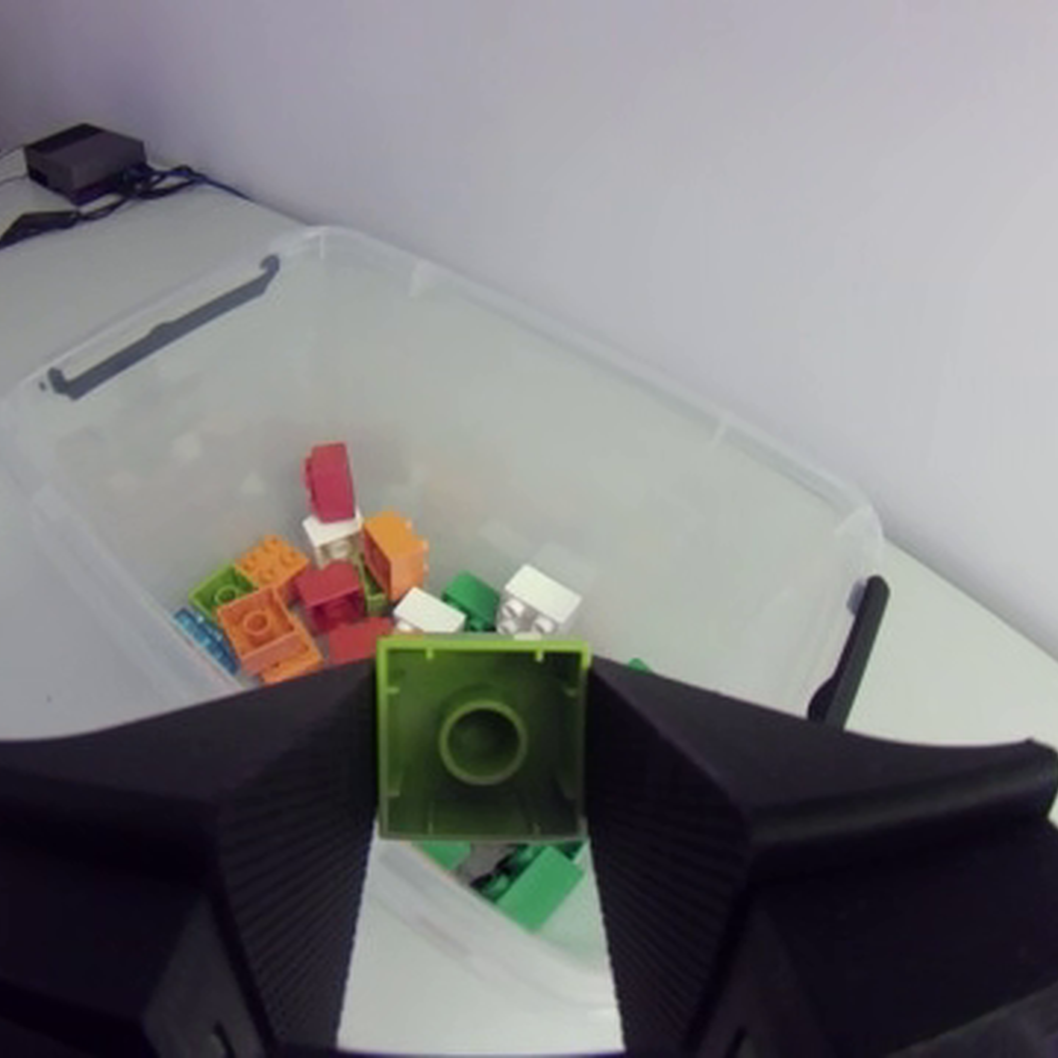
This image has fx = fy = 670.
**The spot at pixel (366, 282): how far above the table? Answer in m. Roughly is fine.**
approx. 0.16 m

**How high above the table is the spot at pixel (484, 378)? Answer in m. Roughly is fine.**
approx. 0.14 m

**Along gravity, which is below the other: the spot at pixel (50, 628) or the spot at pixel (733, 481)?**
the spot at pixel (50, 628)

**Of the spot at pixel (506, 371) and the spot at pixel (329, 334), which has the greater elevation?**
the spot at pixel (506, 371)

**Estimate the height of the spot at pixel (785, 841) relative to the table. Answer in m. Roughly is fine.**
approx. 0.28 m

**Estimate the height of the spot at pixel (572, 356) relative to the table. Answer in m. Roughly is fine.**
approx. 0.17 m

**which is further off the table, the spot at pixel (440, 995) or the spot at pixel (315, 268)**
the spot at pixel (315, 268)

